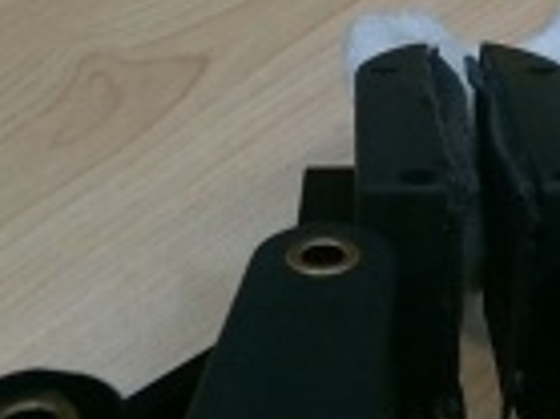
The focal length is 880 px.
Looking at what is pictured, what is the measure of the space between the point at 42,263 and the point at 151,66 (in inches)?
2.02

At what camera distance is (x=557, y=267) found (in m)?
0.08

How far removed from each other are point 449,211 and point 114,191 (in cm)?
11.4

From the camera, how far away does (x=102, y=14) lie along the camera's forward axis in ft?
0.69

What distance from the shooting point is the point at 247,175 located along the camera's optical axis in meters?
0.18

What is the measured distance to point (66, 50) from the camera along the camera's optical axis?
0.669 feet

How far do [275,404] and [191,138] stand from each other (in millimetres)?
133

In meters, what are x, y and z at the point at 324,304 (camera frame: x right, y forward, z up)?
(0.004, 0.070, -0.007)

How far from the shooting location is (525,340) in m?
0.08

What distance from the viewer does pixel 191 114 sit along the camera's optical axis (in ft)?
0.63

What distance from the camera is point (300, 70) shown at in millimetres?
197

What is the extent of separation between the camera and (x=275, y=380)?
63mm

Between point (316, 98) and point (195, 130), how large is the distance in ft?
0.09

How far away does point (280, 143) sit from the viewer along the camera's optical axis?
18.7 cm

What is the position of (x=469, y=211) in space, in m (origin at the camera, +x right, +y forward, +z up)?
(0.021, 0.096, 0.000)

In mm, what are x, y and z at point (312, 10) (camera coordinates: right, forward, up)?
(8, 206, 48)
